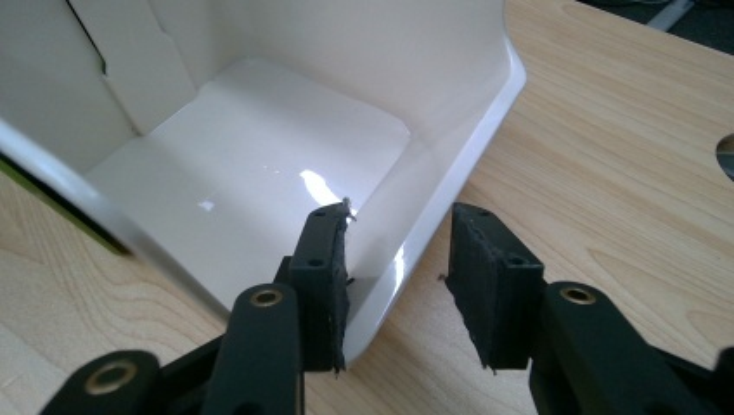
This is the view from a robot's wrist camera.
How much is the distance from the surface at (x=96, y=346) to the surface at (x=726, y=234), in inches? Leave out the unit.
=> 10.3
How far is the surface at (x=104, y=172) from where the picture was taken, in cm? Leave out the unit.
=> 17.9
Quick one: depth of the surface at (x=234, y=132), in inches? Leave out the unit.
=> 7.6
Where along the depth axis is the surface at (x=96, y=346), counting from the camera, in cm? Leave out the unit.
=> 13.8
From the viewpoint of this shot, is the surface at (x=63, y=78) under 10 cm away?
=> No.
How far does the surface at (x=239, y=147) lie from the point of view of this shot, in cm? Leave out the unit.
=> 18.9
